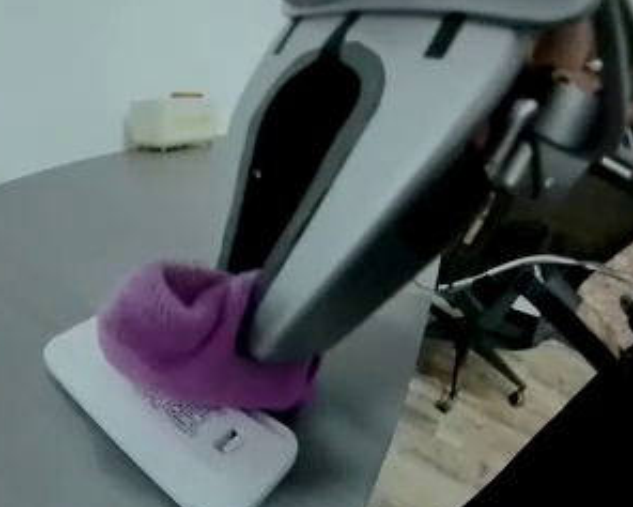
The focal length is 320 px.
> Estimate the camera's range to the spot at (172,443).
9.1 centimeters or so.
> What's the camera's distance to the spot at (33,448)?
Looks like 7.9 centimeters.
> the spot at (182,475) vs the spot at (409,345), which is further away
The spot at (409,345) lies farther out.
